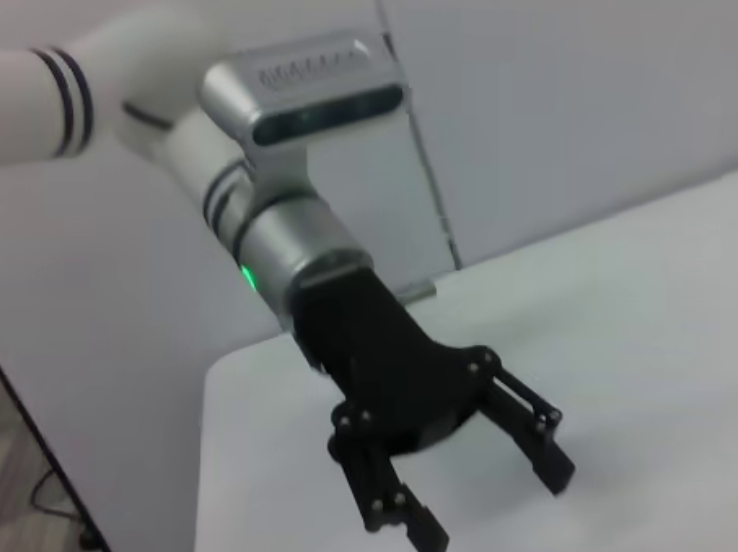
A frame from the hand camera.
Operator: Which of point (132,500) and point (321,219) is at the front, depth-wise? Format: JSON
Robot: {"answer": "point (321,219)"}
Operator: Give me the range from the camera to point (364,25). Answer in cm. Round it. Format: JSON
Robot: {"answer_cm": 76}
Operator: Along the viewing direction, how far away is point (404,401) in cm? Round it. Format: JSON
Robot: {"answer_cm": 43}
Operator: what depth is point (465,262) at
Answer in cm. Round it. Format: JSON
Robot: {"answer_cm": 86}
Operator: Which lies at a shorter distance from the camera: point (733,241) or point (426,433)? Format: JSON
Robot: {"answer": "point (426,433)"}
